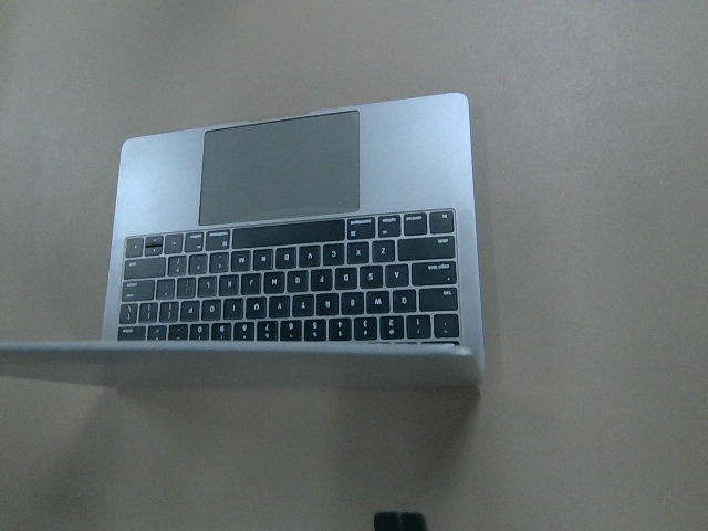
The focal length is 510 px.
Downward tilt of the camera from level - 70 degrees
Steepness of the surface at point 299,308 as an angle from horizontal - 2 degrees
